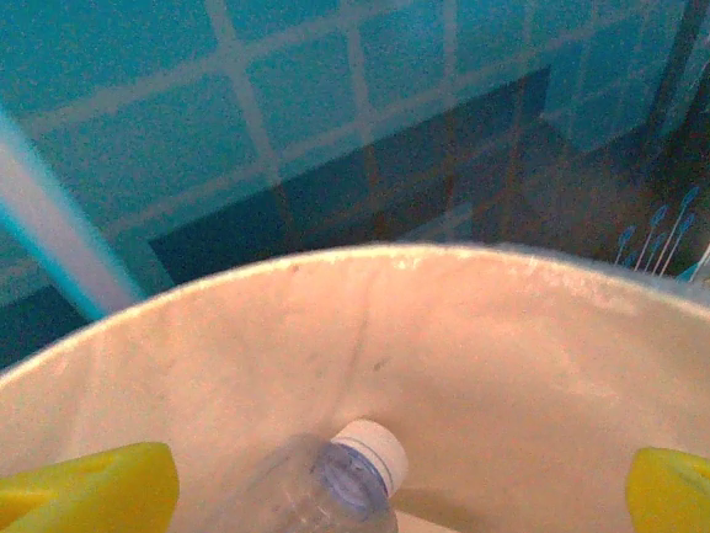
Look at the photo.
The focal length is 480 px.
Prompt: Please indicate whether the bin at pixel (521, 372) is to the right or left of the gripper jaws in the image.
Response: right

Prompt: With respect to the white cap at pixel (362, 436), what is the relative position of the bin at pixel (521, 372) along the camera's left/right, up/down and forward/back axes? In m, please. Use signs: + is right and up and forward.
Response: [0.054, 0.030, -0.031]

